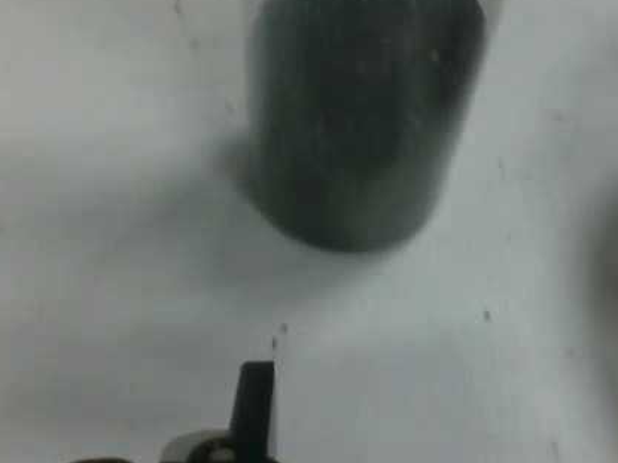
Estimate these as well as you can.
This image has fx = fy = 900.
(1) Find a jar. Give the pixel, then the depth in m.
Solution: (367, 94), 0.220 m
(2) what is distance of the spot at pixel (166, 210) to the camera
Answer in a sentence.
Solution: By my estimate, the spot at pixel (166, 210) is 0.283 m from the camera.
(3) Work out how far the spot at pixel (376, 45) is from the spot at pixel (504, 298). Answer in a sentence.
Solution: As the crow flies, the spot at pixel (376, 45) to the spot at pixel (504, 298) is 0.101 m.
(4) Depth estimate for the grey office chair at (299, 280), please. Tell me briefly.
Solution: This photo doesn't show any grey office chair.
